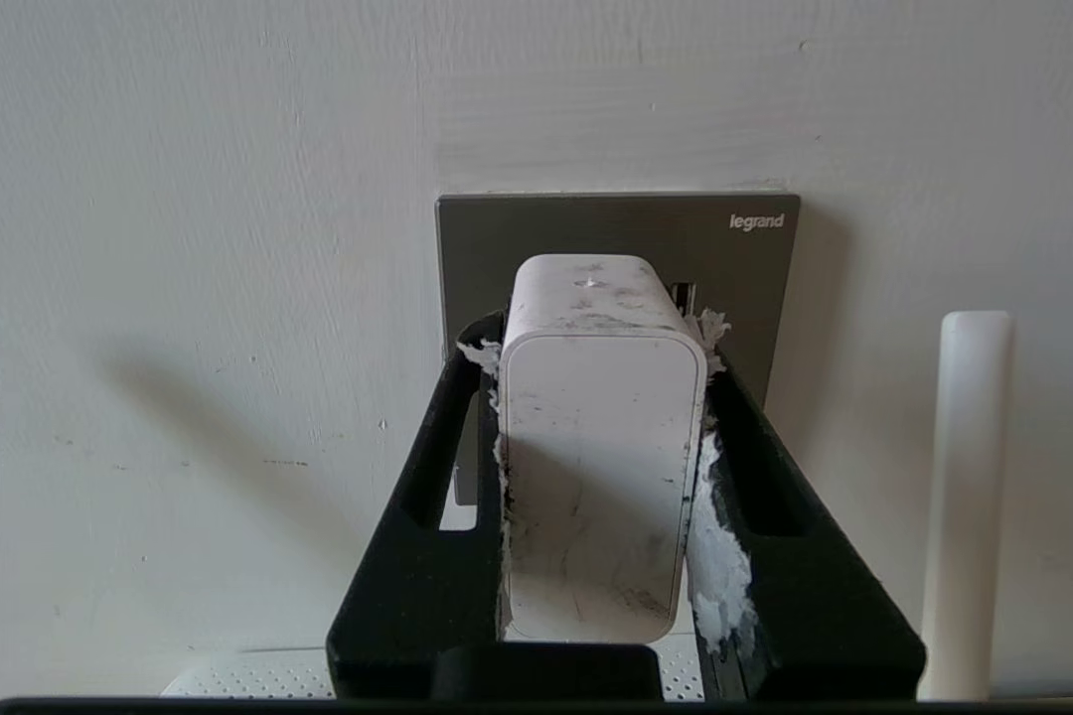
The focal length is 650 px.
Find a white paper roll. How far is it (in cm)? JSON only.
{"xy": [977, 346], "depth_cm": 18.8}
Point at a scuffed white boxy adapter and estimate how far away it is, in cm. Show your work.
Location: (601, 370)
Edge pixels: (503, 446), (698, 450)
Span in the image = sqrt((698 - 503)**2 + (450 - 446)**2) = 195 px
True span ~ 3.1 cm
Depth = focal length * true span / span in the image = 650 * 3.1 / 195 = 10.3 cm
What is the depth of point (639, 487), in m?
0.107
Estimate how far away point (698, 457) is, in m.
0.105
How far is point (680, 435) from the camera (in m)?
0.103
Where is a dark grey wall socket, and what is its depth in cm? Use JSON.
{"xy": [711, 239], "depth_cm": 17.2}
